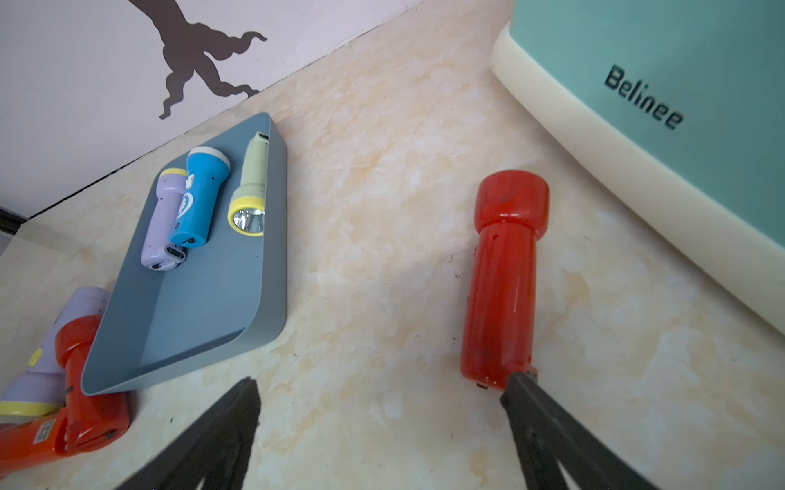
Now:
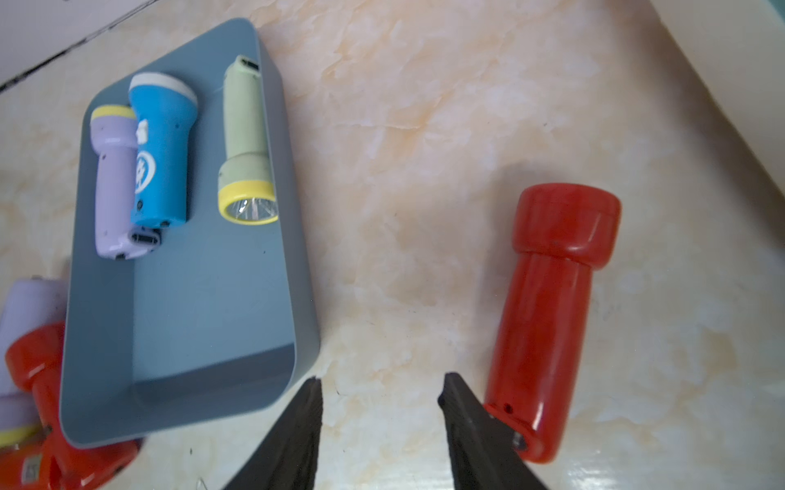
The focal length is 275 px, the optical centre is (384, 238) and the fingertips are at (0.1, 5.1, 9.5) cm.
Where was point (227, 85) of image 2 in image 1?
[248, 149]
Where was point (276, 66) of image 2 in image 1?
[284, 141]
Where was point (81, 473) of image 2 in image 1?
[83, 424]
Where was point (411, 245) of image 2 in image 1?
[359, 240]
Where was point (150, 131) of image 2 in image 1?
[194, 180]
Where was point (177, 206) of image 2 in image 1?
[202, 228]
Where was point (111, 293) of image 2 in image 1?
[142, 294]
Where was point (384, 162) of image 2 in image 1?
[346, 189]
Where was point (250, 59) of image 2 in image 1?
[264, 133]
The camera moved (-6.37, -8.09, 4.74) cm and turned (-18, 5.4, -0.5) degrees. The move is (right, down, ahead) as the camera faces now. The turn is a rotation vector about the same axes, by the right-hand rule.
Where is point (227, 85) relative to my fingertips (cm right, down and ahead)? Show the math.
In image 1: (248, 149)
Lens distortion: small
Without the rotation = (248, 149) rotated by (18, -5.4, 0.5) degrees = (186, 27)
Shift in y = 27 − 85 = -58 px
Pixels from centre = 27 − 238 = -211 px
Depth = (focal length × move down − pixels from centre × move ahead) ÷ shift = (275 × (-8.09) − (-211) × 4.74) ÷ (-58) = (-2224.75 − (-1000.14)) ÷ (-58) = -1224.61 ÷ (-58) = 21.1 cm
Right of the camera ≈ -12.0 cm
Down from the camera ≈ -11.0 cm
Offset = (right, down, depth) − fingertips = (-12.0, -11.0, 21.1) − (0.1, 5.1, 9.5) = (-12.1, -16.1, 11.6) cm
If I closed now, would that point be between the fingertips? no
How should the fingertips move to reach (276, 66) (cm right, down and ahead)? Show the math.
In image 1: (284, 141)
Lens distortion: small
Without the rotation = (284, 141) rotated by (18, -5.4, 0.5) degrees = (232, 18)
Shift in y = 18 − 66 = -48 px
Pixels from centre = 18 − 238 = -220 px
Depth = (focal length × move down − pixels from centre × move ahead) ÷ shift = (275 × (-8.09) − (-220) × 4.74) ÷ (-48) = (-2224.75 − (-1042.8)) ÷ (-48) = -1181.95 ÷ (-48) = 24.6 cm
Right of the camera ≈ -9.7 cm
Down from the camera ≈ -14.4 cm
Offset = (right, down, depth) − fingertips = (-9.7, -14.4, 24.6) − (0.1, 5.1, 9.5) = (-9.8, -19.5, 15.1) cm
If I closed now, would that point be between the fingertips? no
